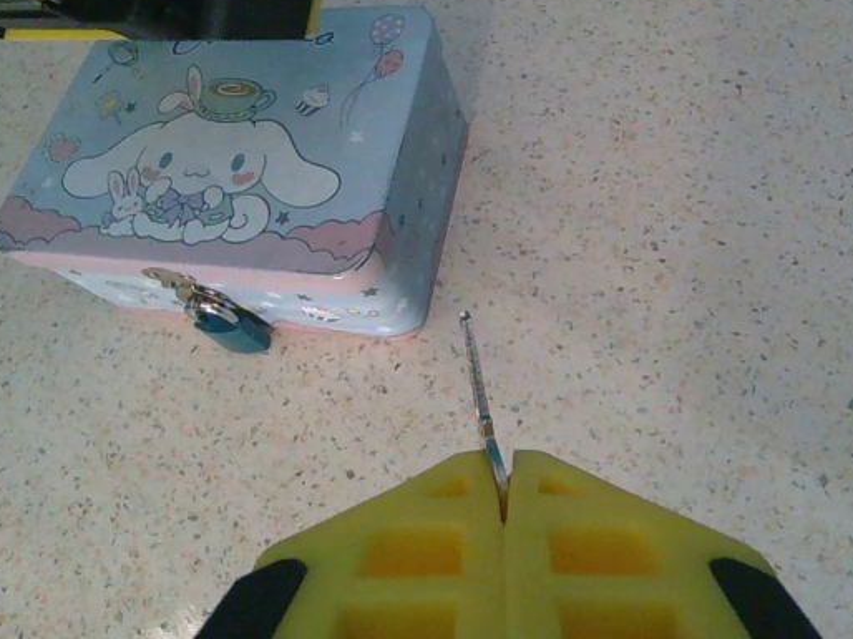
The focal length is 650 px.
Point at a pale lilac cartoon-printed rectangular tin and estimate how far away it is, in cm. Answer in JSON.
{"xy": [281, 173], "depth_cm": 25.0}
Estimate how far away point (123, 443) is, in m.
0.29
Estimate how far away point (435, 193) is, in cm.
29.1
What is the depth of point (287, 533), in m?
0.26
